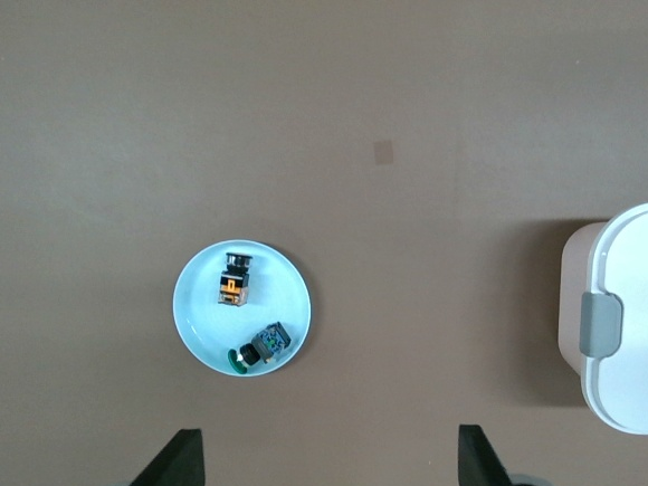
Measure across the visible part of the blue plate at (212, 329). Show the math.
Real span ≈ 18.3 cm
Edge pixels: (173, 308), (310, 308)
Apparent span = 310 - 173 = 137 px
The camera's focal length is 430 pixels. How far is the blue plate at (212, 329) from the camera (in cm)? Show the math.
Depth = focal length · real span / apparent span = 430 · 18.3 / 137 = 57.4 cm
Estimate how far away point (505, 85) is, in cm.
54.2
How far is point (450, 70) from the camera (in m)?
0.54
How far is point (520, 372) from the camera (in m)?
0.59
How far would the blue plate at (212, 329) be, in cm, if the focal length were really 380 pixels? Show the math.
Depth = focal length · real span / apparent span = 380 · 18.3 / 137 = 50.8 cm
